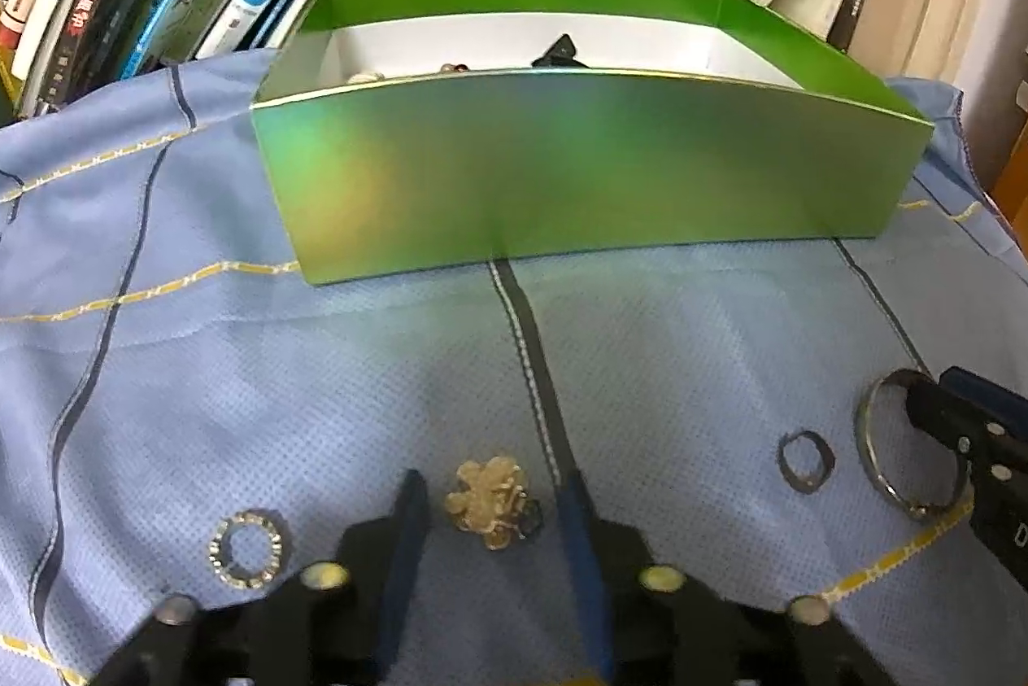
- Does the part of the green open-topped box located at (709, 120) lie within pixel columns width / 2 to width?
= yes
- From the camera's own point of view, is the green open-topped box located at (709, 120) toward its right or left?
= right
